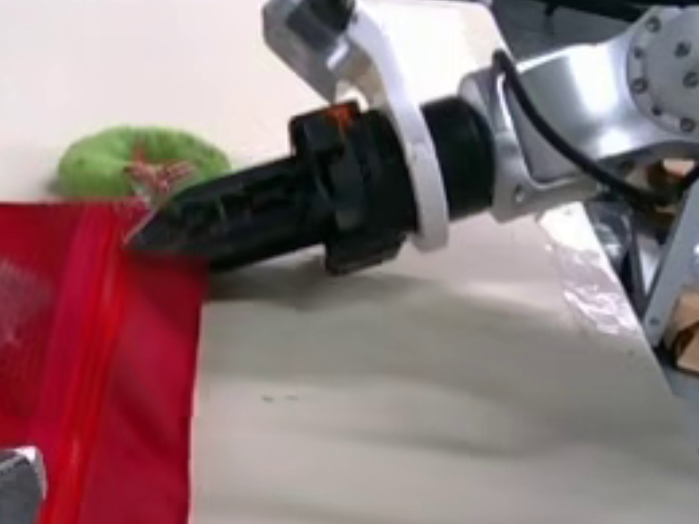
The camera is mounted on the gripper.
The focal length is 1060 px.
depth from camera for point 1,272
14.8 inches
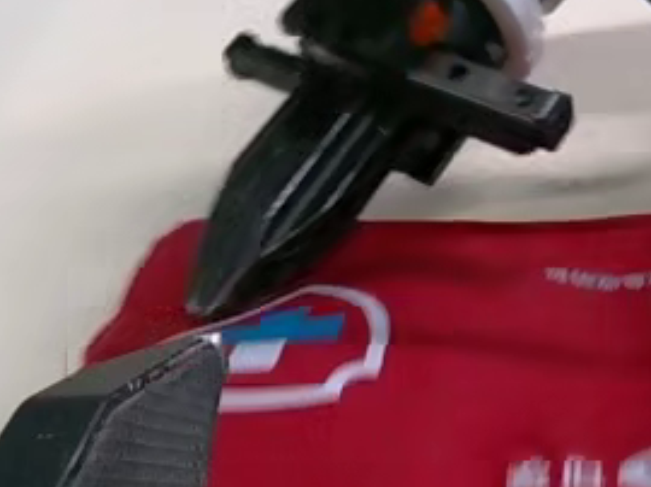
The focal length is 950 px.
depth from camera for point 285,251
9.4 inches
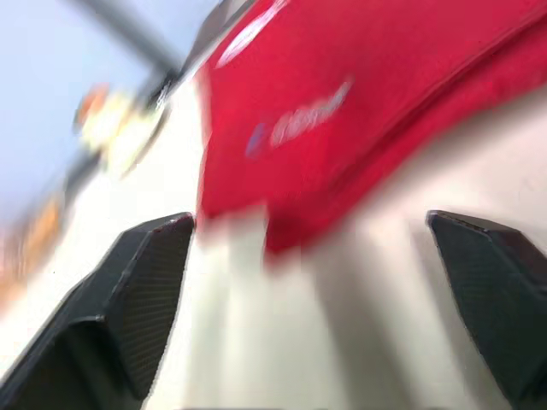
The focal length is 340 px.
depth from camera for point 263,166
5.5 inches
